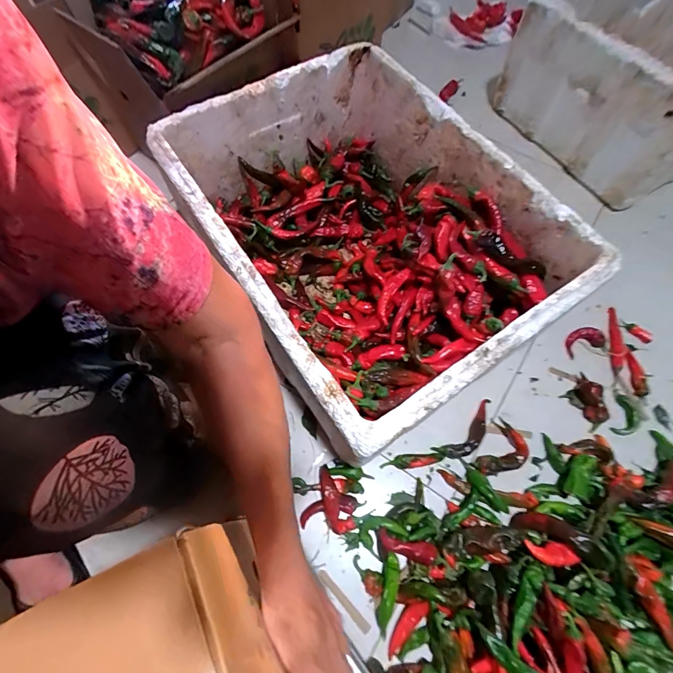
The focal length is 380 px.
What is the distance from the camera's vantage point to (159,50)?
655 millimetres

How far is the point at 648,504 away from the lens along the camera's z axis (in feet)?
1.893

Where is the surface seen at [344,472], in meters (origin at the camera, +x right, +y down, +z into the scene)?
(0.013, 0.213, 0.592)

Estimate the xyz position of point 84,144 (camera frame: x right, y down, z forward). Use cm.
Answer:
(-13.2, -10.1, 19.9)

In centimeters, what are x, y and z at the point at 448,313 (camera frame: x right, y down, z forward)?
(16.3, -3.4, 55.2)

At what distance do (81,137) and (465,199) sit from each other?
54.7 cm

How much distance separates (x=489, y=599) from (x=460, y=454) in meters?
0.194

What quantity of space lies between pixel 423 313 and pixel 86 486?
456 millimetres

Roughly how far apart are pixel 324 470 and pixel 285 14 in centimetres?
83.4

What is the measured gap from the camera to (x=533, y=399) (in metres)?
0.680

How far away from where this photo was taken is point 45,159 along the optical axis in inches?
7.27

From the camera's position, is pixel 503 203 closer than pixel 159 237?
No

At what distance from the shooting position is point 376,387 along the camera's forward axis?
0.524 m

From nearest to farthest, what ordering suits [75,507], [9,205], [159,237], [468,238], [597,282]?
[9,205] < [75,507] < [159,237] < [597,282] < [468,238]

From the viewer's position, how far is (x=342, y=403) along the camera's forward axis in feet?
1.341

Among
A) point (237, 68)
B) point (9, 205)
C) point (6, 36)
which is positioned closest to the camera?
point (6, 36)

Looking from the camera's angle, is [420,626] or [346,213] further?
[346,213]

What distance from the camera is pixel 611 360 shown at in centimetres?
71.3

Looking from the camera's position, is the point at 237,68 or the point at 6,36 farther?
the point at 237,68

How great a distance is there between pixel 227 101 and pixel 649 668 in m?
1.002

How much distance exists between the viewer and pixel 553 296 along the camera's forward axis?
0.469m

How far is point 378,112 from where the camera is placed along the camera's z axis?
2.371 feet

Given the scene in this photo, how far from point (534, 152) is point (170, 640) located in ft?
3.621
